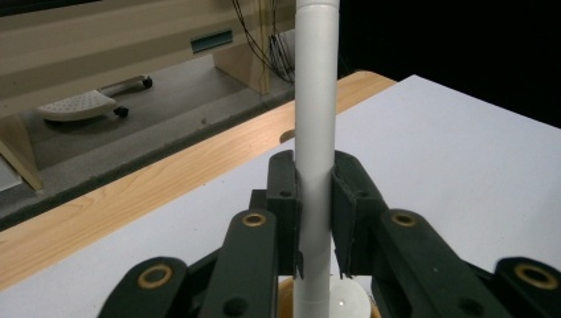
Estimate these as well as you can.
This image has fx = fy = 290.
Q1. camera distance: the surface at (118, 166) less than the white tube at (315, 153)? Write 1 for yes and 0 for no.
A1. 0

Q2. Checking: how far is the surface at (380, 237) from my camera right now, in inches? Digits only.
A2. 2.8

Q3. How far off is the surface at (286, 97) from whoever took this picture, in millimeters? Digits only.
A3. 1695

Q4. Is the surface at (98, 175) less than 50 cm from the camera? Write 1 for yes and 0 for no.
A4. 0

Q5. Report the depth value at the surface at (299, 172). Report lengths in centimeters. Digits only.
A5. 9.3

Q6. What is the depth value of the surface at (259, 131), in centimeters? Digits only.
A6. 41.8

